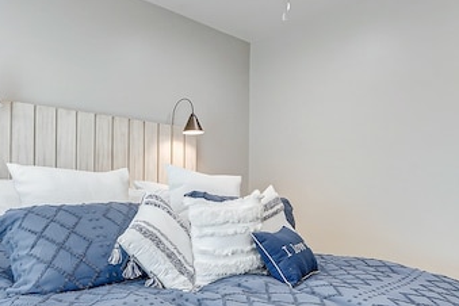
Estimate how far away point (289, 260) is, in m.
1.697
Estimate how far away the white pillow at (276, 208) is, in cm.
204.9
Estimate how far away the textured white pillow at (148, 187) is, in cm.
256.2
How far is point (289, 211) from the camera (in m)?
2.249
